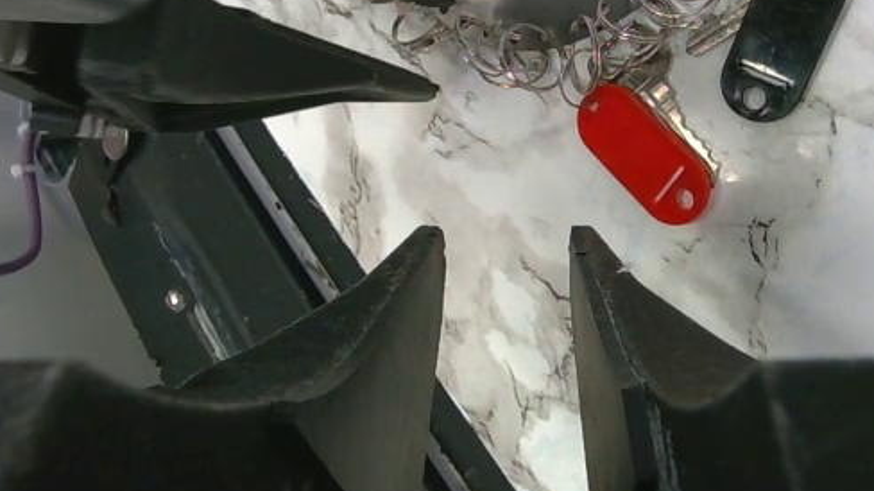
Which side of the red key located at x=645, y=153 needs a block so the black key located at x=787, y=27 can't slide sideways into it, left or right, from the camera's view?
Right
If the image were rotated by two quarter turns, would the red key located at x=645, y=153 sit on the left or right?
Left
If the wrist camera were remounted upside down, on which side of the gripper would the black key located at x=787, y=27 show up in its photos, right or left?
Left
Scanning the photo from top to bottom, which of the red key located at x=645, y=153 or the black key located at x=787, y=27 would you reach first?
The black key
